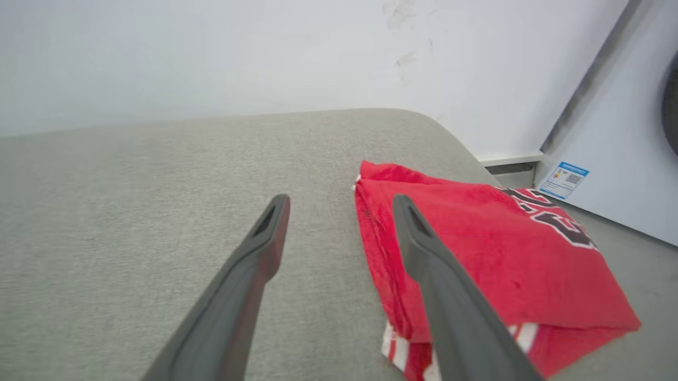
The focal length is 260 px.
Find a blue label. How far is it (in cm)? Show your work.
Pixel: (564, 179)
Edges: (553, 171), (574, 189)
Apparent span = √((574 - 553)² + (189 - 171)²) = 28 px
Actual span ≈ 7.6 cm
Depth = focal length × actual span / apparent span = 260 × 7.6 / 28 = 70.6 cm
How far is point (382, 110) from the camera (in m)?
0.431
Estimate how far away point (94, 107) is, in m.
0.490
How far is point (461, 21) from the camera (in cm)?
52.5
